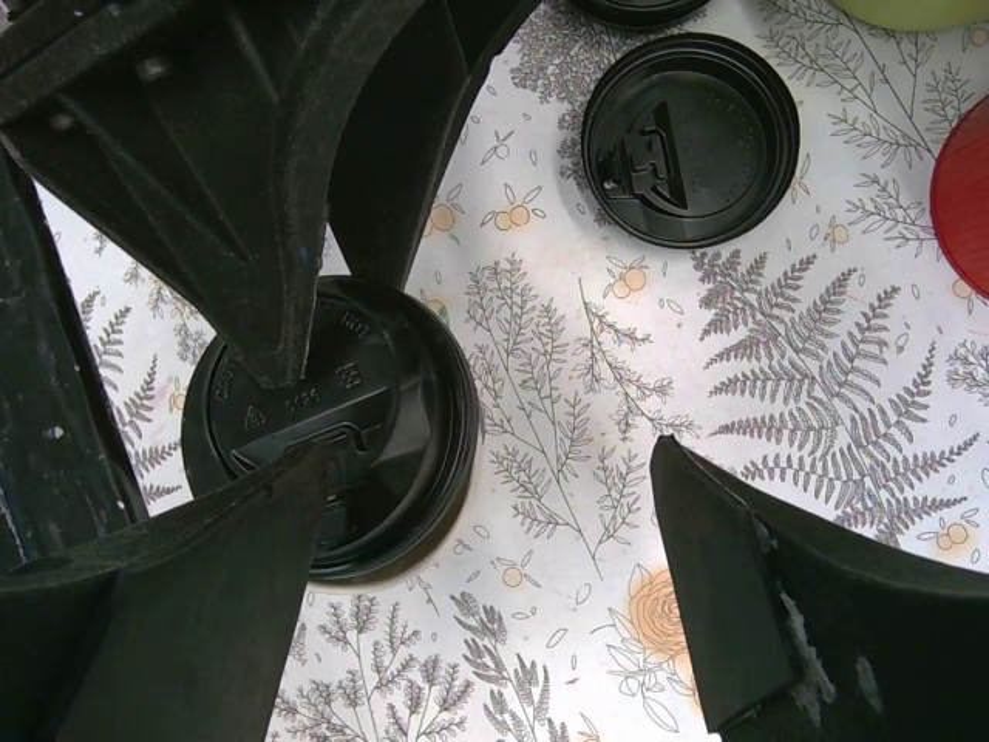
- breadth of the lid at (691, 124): 9.0 centimetres.
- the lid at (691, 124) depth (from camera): 26.9 centimetres.
